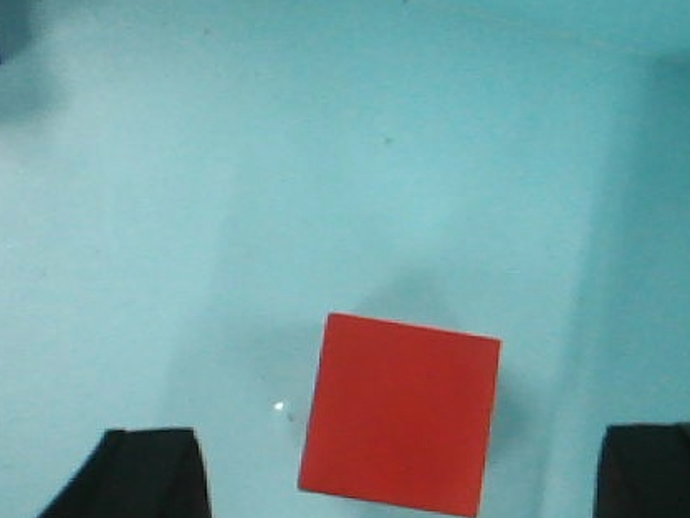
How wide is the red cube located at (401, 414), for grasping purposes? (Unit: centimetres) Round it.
3 cm.
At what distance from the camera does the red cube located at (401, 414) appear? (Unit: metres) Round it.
0.16 m.
